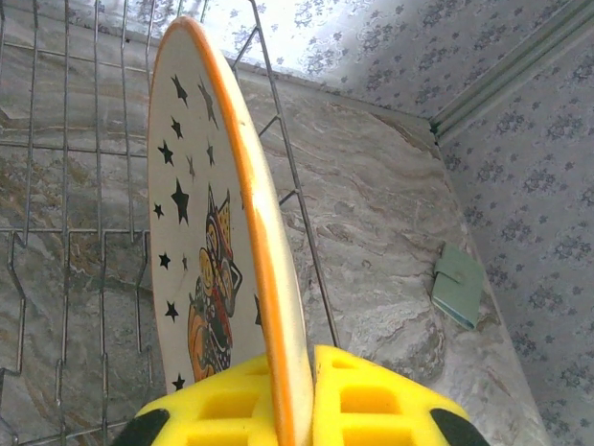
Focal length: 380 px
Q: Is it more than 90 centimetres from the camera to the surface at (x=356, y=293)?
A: no
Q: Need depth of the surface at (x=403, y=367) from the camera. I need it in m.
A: 0.430
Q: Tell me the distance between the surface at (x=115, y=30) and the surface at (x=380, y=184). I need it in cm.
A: 39.7
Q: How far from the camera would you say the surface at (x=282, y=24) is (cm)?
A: 48.7
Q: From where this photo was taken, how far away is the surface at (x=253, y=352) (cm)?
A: 12.4
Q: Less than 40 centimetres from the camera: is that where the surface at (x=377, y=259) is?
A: no
